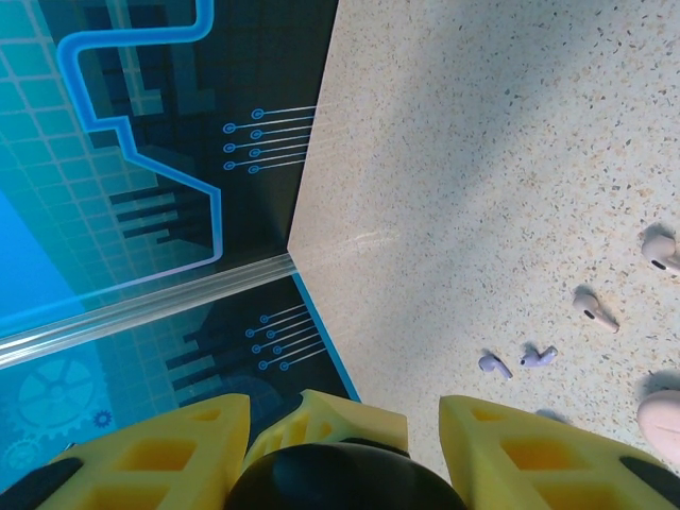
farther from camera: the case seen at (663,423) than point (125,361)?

No.

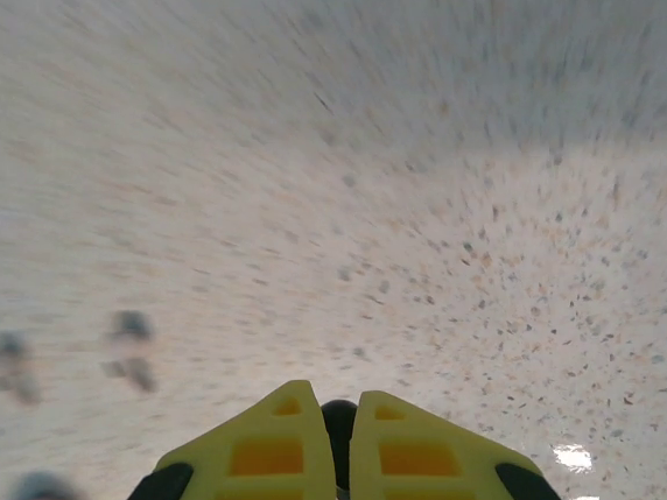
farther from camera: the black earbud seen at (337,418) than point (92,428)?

No.

